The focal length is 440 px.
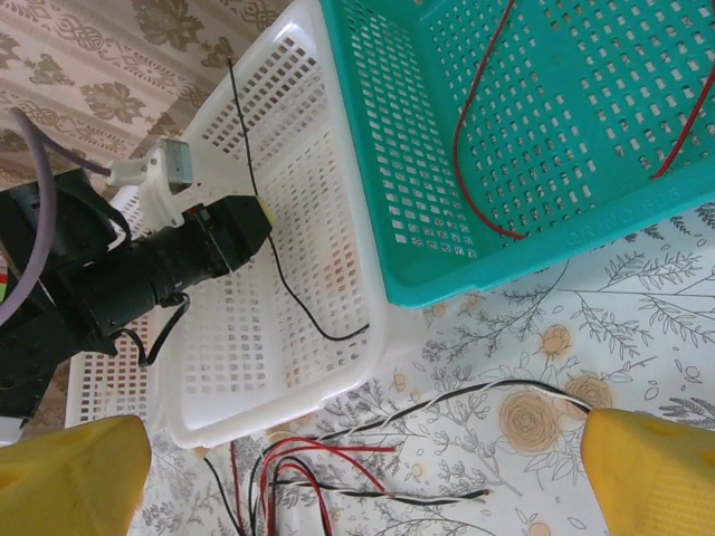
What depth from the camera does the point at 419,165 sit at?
0.33 m

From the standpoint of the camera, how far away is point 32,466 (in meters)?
0.07

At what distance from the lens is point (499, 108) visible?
34.7cm

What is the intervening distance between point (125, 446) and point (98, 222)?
0.27 m

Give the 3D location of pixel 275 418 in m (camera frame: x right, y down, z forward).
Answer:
(-0.057, 0.100, 0.289)

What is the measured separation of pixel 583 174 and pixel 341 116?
171 millimetres

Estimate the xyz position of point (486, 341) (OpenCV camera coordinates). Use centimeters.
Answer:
(9.2, 5.3, 31.7)

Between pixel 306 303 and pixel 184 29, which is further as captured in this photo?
pixel 184 29

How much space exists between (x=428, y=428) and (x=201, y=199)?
359 millimetres

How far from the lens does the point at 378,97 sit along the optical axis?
1.110 ft

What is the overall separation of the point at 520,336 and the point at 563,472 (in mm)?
87

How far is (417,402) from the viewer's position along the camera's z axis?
1.130ft

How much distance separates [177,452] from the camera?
563 mm

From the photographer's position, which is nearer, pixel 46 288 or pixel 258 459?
pixel 46 288

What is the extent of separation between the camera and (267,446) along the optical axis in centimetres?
45.0

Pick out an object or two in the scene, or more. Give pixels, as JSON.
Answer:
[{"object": "red cable", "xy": [455, 154]}]

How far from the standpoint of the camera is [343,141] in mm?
302

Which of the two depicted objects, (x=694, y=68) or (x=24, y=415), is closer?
(x=694, y=68)
